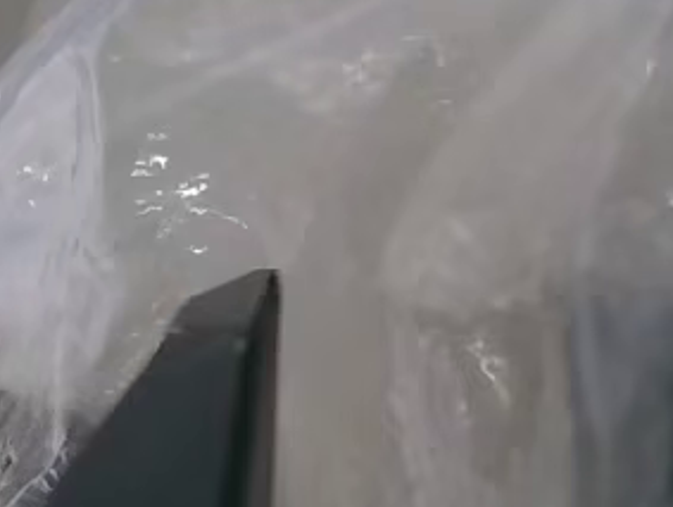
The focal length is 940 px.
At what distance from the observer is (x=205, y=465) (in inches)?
2.77

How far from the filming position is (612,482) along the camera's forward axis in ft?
0.346

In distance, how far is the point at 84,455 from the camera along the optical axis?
0.234 feet

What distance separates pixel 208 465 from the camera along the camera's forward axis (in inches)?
2.77
